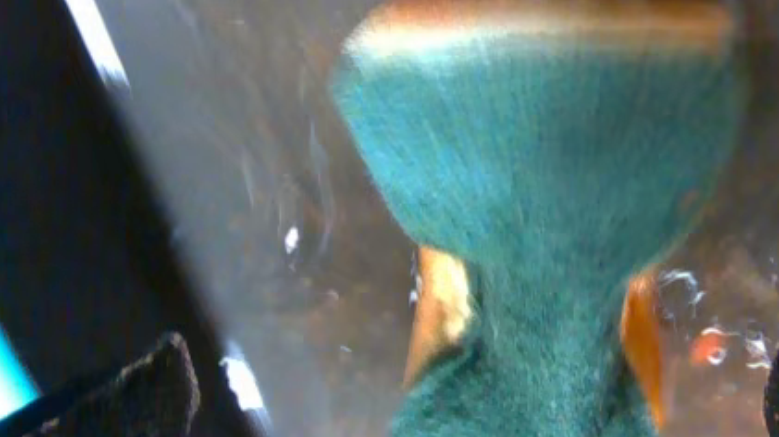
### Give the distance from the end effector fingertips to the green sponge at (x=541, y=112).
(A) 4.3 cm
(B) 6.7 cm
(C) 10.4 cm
(A) 4.3 cm

